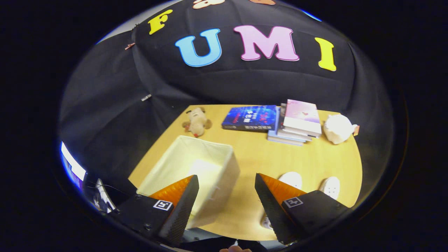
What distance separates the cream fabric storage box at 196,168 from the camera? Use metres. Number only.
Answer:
0.414
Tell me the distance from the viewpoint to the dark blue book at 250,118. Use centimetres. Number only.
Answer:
52.3
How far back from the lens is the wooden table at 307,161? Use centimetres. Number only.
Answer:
34.1
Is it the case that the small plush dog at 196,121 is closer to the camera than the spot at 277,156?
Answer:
no
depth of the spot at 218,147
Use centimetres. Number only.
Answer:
28.4
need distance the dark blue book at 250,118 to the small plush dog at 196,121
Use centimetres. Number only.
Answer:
28.2
